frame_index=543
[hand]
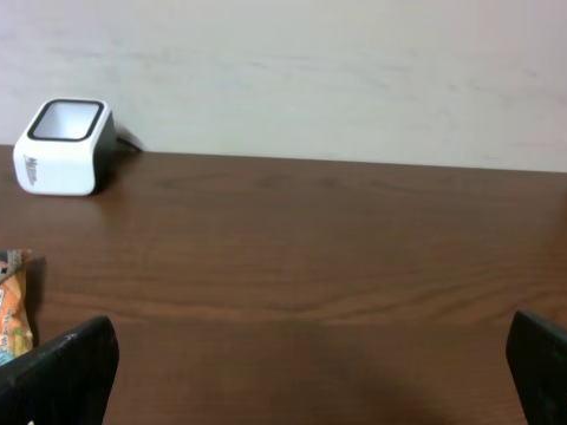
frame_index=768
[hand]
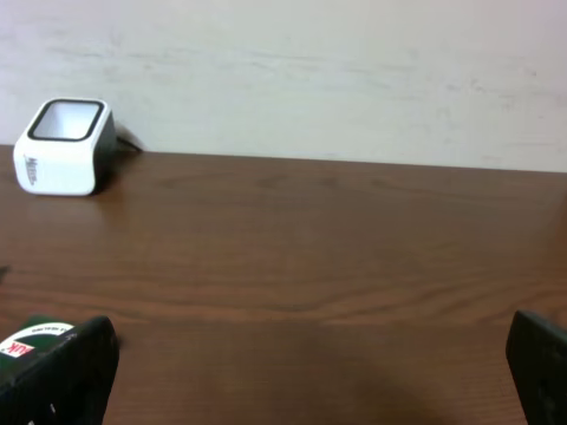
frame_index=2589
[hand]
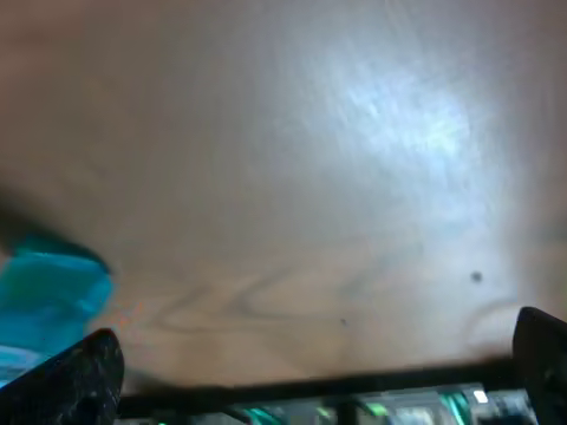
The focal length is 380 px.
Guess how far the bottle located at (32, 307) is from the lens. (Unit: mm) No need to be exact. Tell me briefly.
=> It's 263 millimetres away.
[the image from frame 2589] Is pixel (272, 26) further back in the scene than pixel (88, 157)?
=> No.
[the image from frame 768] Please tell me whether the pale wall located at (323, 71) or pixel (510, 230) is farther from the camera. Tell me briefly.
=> Probably the pale wall located at (323, 71).
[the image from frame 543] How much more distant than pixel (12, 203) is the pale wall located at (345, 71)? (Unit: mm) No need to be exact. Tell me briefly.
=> Close to 82 millimetres.
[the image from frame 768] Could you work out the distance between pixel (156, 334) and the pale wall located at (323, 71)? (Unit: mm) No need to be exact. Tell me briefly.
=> Close to 408 millimetres.
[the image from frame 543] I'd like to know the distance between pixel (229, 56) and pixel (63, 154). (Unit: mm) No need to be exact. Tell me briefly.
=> Roughly 245 millimetres in a straight line.
